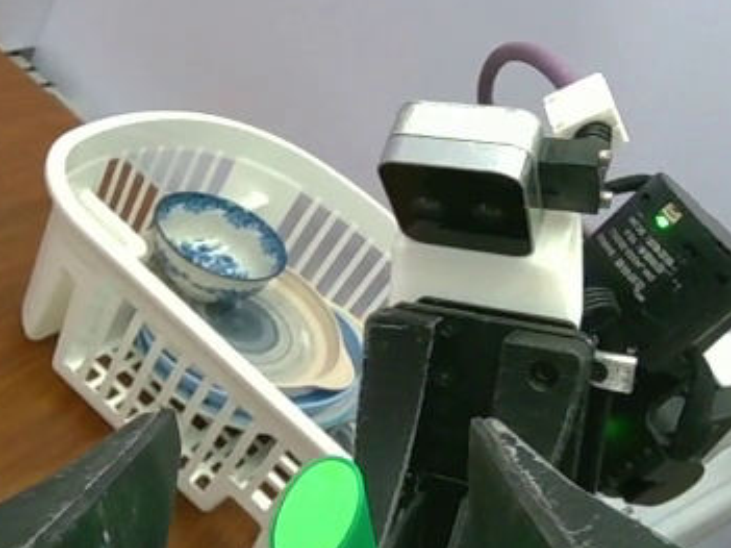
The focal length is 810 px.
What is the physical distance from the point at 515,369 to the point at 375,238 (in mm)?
590

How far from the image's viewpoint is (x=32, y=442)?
0.584 m

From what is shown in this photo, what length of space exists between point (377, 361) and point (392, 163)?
2.20 inches

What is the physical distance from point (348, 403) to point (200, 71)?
442mm

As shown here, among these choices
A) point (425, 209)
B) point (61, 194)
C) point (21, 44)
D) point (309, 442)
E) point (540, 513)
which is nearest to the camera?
point (540, 513)

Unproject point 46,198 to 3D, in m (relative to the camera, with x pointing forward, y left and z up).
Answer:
(0.788, 0.309, 0.072)

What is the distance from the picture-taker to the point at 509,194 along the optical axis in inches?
8.42

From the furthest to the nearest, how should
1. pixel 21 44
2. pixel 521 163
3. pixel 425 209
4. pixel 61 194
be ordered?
pixel 21 44
pixel 61 194
pixel 425 209
pixel 521 163

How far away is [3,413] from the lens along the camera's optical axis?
0.588 m

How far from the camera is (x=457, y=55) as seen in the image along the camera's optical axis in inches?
30.85

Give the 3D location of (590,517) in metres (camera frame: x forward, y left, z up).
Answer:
(0.094, -0.026, -0.029)

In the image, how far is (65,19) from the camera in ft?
3.198

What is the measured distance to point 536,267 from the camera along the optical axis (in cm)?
23.7

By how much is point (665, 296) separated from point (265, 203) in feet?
1.834

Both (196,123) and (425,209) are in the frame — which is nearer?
(425,209)

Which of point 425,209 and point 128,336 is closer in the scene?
point 425,209

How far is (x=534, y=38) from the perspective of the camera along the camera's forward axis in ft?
2.458

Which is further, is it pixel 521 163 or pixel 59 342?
pixel 59 342

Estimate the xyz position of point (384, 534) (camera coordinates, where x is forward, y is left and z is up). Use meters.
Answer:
(0.212, -0.005, -0.069)

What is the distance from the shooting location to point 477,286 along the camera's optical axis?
0.803ft

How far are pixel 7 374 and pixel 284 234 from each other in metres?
0.302

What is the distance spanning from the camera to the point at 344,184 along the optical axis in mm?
797

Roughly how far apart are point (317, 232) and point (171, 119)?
188 millimetres
